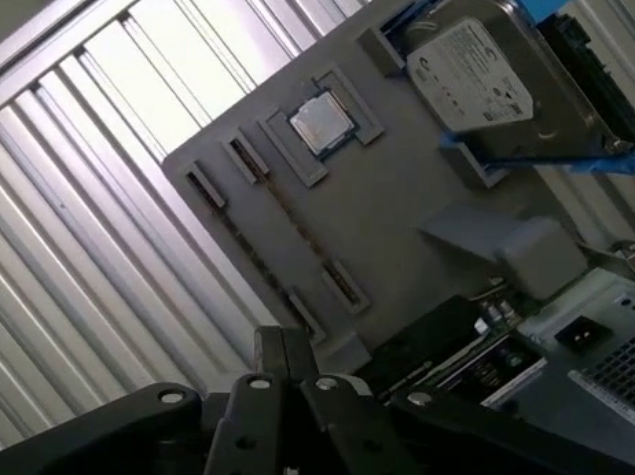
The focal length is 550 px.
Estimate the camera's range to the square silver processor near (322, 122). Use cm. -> 35.8
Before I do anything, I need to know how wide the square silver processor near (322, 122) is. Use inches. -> 1.3
